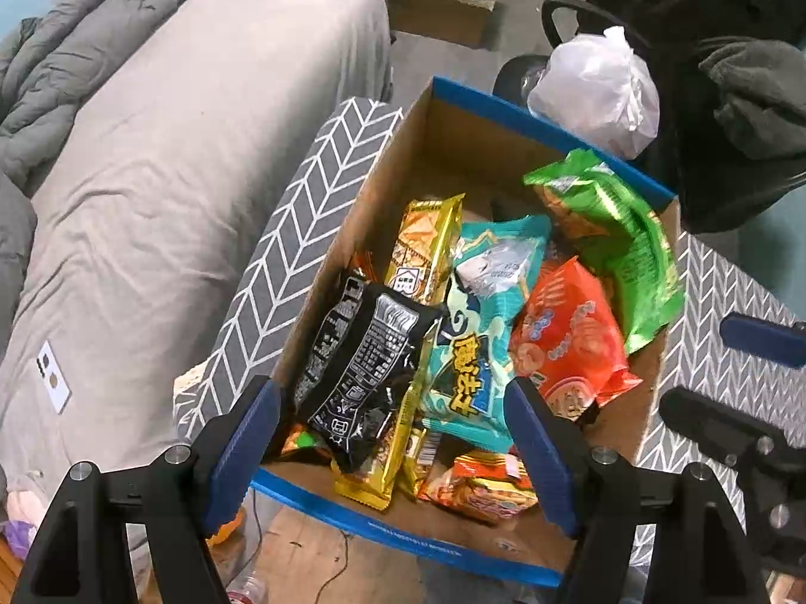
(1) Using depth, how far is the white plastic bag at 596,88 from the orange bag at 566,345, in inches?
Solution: 20.6 in
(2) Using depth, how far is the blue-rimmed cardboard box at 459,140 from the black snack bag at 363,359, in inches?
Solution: 8.1 in
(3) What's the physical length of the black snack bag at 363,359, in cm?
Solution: 9.3 cm
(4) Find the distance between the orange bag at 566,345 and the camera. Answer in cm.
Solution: 19.5 cm
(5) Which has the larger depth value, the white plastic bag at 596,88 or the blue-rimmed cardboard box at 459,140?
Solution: the white plastic bag
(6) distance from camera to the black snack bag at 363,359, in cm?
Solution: 19.8 cm
